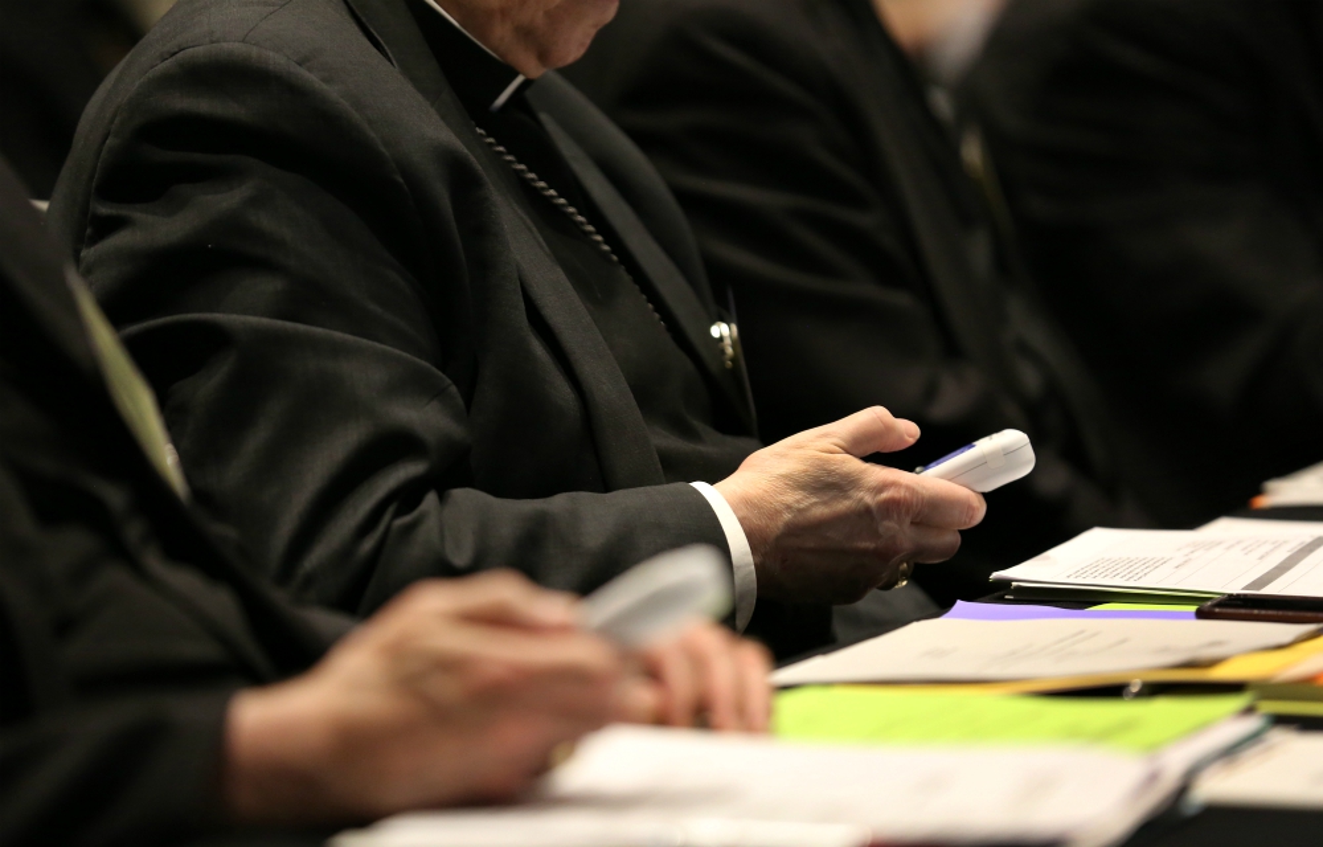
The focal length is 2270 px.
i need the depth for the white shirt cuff roughly 1.44 m
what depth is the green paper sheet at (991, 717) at roughly 1.12 m
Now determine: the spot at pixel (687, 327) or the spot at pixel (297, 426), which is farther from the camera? the spot at pixel (687, 327)
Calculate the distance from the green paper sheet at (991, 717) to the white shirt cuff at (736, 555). roughly 0.35 m
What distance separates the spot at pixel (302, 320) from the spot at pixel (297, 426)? roughly 0.07 m
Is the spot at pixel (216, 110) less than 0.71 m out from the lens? nope
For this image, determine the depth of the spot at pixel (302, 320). roughly 1.35 m
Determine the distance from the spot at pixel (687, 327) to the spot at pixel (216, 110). roughly 0.47 m
